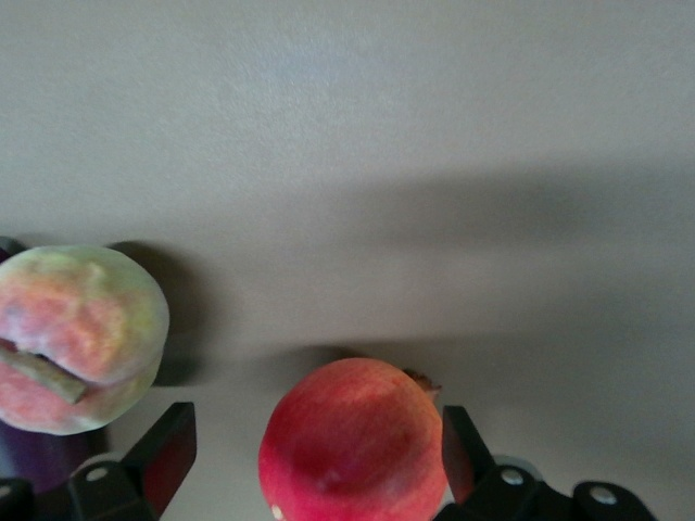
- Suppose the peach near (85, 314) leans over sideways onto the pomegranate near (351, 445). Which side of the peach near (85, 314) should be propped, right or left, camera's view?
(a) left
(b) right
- b
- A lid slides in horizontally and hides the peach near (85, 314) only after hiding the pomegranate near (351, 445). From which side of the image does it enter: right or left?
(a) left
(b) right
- b
